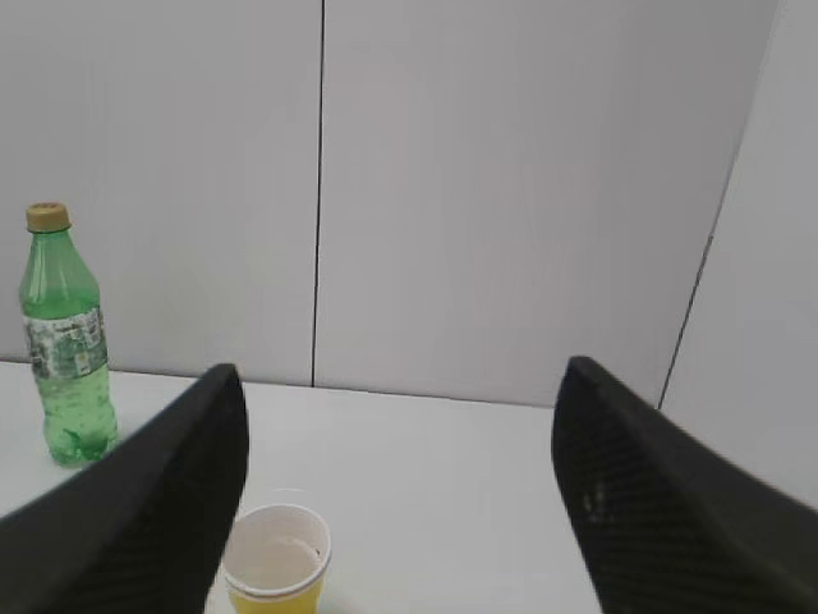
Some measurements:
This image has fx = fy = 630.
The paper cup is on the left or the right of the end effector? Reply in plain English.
left

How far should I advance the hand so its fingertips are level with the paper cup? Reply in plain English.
About 0.218 m, forward only.

